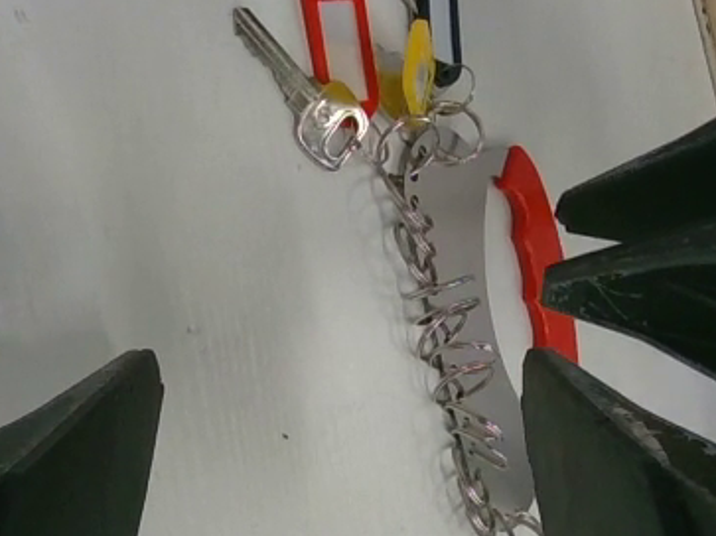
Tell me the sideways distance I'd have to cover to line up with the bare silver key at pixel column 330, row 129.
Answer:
0.1 inches to the left
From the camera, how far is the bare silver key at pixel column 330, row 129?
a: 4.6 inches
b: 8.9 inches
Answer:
b
